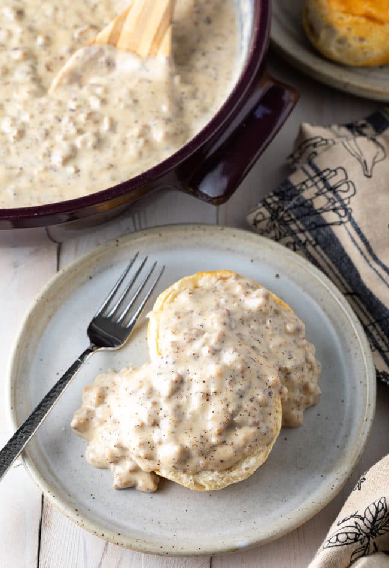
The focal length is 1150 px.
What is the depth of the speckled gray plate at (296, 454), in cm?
69.4
